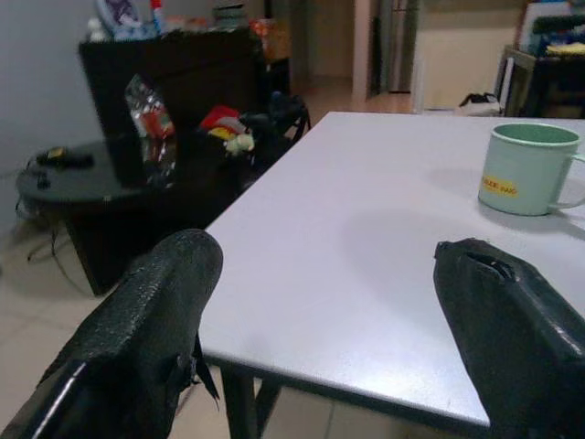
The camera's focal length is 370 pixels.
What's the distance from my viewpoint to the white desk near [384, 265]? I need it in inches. 13.1 in
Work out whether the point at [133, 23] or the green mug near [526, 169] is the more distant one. The point at [133, 23]
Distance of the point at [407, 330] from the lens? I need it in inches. 10.5 in
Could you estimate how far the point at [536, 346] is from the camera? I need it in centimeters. 6.3 cm
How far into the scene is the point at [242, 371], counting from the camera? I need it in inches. 10.1 in
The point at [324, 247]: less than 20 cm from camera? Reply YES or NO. NO
